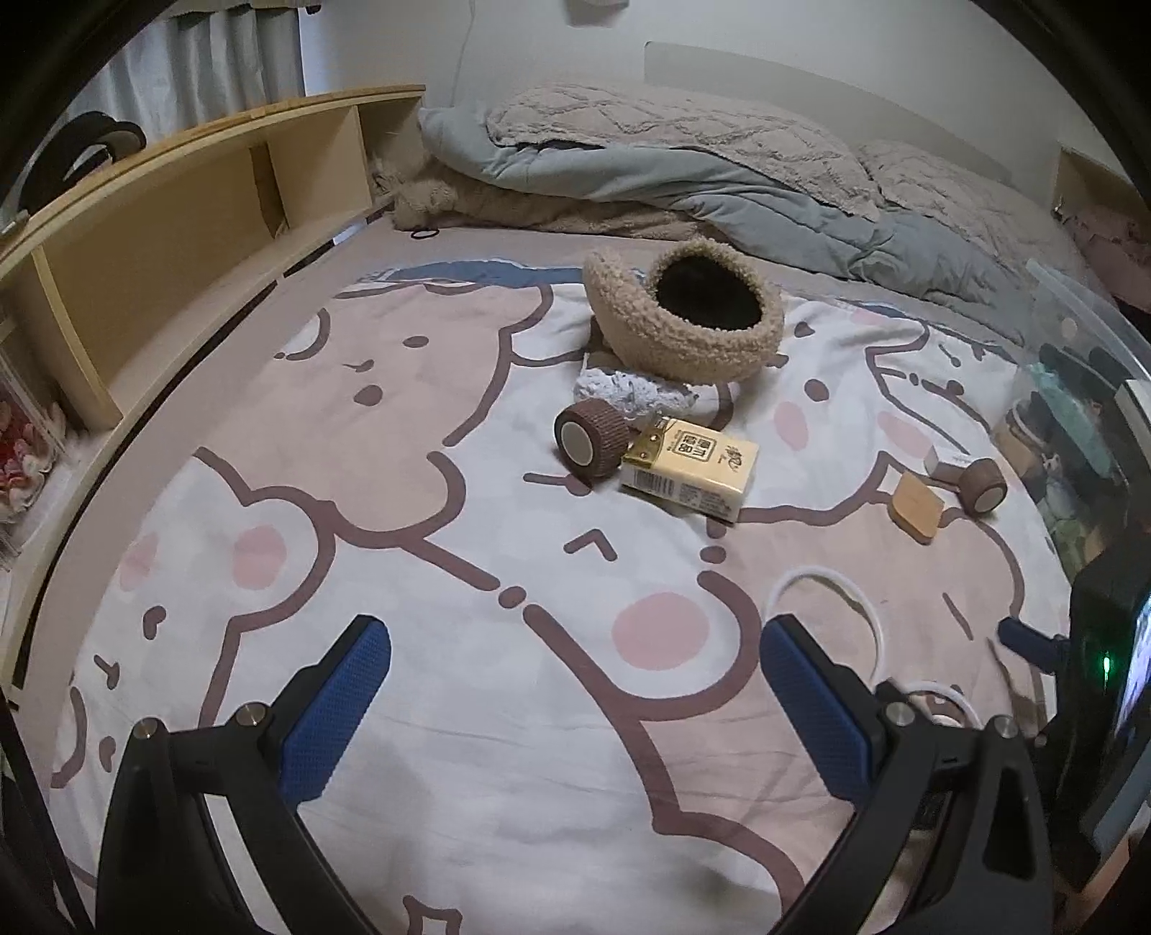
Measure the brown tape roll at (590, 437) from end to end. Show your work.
Physical span ≈ 4.7 cm
Opposite edges: (568, 406), (616, 469)
Apparent span = √((616 - 568)² + (469 - 406)²) = 79 px
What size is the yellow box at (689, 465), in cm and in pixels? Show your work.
Physical span ≈ 7.2 cm
Opposite edges: (630, 445), (747, 485)
Apparent span = √((747 - 630)² + (485 - 445)²) = 124 px
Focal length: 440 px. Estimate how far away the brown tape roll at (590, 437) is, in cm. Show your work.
Distance = focal length × physical span / apparent span = 440 × 4.7 / 79 = 26.2 cm
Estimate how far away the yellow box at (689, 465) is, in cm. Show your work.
Distance = focal length × physical span / apparent span = 440 × 7.2 / 124 = 25.5 cm
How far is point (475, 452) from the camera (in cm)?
29.2
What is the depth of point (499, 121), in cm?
53.5
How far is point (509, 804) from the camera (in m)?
0.148
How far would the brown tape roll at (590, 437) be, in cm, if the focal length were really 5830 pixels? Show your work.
Distance = focal length × physical span / apparent span = 5830 × 4.7 / 79 = 346.8 cm
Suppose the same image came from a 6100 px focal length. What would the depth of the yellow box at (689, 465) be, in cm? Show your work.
Distance = focal length × physical span / apparent span = 6100 × 7.2 / 124 = 354.2 cm
